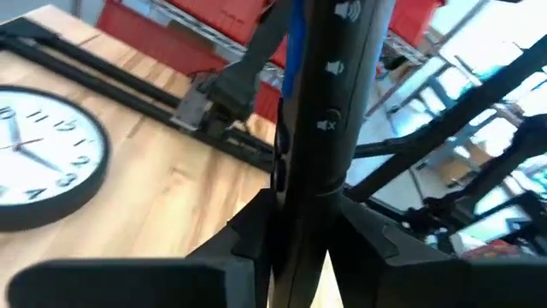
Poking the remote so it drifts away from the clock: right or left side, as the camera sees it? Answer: Left
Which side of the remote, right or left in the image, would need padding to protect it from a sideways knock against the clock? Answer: Left
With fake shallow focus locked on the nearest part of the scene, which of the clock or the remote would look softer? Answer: The clock
